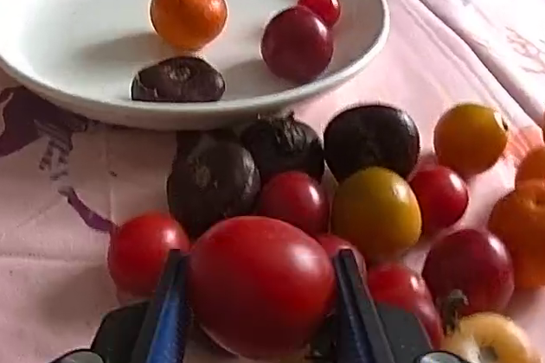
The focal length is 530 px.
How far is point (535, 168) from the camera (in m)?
0.234
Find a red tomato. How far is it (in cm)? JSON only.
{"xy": [259, 274], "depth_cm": 10.3}
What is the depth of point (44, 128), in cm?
27.0
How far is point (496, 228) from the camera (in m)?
0.202
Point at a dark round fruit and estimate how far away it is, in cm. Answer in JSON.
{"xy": [364, 133], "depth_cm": 22.6}
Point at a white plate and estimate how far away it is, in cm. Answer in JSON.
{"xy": [67, 24], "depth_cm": 33.8}
